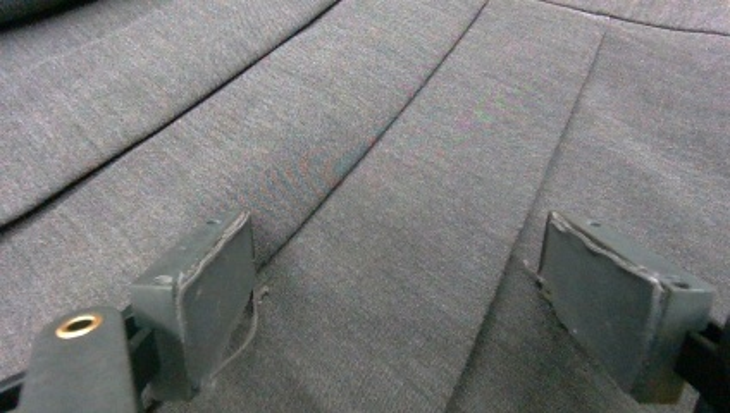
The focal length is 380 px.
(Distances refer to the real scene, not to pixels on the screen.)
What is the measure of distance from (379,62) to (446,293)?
91 millimetres

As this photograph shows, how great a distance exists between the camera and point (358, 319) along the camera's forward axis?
0.093 meters

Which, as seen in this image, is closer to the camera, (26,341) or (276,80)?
(26,341)

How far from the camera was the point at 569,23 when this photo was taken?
0.153 metres

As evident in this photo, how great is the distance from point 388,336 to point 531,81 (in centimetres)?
10.5

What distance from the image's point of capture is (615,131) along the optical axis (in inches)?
4.91

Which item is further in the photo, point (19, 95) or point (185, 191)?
point (19, 95)

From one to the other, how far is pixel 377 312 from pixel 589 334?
4.6 centimetres

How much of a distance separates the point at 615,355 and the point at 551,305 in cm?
2.3

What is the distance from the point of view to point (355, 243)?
10.4cm

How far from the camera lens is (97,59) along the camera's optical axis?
14.4 centimetres

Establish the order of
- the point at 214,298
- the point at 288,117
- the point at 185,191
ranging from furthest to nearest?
the point at 288,117, the point at 185,191, the point at 214,298

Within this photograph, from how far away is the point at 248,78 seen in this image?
0.138 meters

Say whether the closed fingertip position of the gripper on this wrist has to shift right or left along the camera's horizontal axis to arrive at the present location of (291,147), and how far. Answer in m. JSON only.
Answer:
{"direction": "left", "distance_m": 0.032}

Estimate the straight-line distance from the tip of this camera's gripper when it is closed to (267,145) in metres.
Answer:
0.049

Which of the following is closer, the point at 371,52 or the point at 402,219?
the point at 402,219

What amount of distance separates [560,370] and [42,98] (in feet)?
0.596

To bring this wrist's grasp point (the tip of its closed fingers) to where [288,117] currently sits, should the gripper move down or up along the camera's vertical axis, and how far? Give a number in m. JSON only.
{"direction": "up", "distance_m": 0.037}

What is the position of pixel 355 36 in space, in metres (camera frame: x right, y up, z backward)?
(-0.004, 0.068, -0.150)

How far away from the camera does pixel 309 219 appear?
0.110 m

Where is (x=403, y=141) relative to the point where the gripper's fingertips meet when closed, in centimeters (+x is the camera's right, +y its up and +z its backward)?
(0.4, 2.8, -1.0)

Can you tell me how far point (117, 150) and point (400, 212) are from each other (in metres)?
0.093

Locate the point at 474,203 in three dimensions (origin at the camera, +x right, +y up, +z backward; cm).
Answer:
(3.2, 0.1, -11.0)

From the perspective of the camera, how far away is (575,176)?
4.55 inches

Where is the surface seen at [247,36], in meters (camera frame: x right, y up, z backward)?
(-0.047, 0.068, -0.150)

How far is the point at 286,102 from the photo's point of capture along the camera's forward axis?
0.432ft

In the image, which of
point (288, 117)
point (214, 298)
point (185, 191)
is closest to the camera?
point (214, 298)
